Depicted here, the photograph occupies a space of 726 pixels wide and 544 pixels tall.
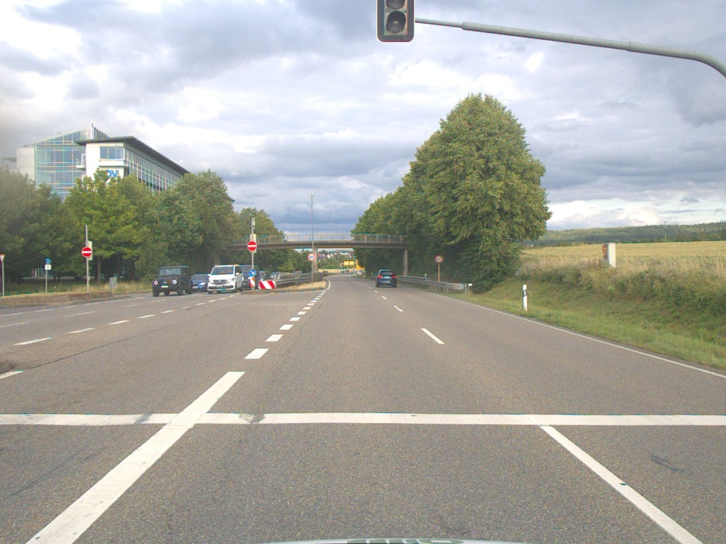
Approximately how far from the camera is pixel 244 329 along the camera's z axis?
18.6 meters

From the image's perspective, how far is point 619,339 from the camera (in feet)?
54.0

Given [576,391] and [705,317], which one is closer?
[576,391]

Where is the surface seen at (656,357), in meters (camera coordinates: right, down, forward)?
(5.23, 1.45, 13.03)

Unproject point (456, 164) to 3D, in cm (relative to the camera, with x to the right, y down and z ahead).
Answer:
(636, -694, 4956)

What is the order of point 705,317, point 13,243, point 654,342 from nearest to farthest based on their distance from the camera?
point 654,342 < point 705,317 < point 13,243

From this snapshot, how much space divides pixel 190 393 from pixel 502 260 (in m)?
42.3

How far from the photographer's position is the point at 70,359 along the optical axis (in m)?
12.5

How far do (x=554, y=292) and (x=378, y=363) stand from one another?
2603cm

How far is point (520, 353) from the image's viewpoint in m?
13.6

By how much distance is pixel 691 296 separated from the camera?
2252 centimetres

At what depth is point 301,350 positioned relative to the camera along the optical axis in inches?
545

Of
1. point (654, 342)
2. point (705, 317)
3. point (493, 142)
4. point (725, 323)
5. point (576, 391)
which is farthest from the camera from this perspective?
point (493, 142)

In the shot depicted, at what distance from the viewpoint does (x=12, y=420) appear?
7.37 meters

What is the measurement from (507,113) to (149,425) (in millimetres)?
50918

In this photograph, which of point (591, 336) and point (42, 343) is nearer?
point (42, 343)

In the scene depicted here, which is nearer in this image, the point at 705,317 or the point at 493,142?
the point at 705,317

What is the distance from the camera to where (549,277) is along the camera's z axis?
39720mm

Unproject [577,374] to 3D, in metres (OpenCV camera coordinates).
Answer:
(3.18, 1.45, 10.87)

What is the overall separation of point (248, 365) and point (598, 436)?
20.7 feet

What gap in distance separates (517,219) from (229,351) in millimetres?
37808

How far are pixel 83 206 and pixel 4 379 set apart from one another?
74174 mm

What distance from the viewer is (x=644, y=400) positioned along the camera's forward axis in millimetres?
8738
